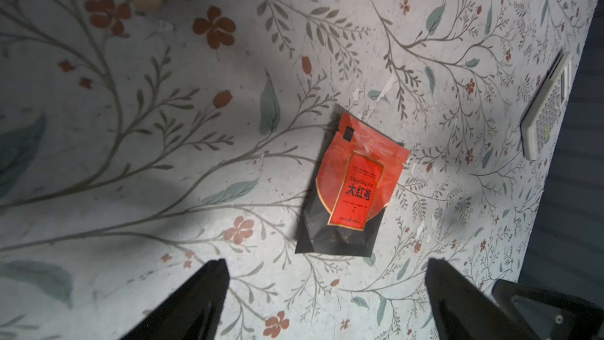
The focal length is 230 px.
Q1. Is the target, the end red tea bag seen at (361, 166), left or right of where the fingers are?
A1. right

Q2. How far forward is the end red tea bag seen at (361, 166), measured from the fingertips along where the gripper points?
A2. 7.7 centimeters

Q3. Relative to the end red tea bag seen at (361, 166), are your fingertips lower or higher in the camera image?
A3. lower

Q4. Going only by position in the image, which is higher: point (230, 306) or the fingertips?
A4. the fingertips

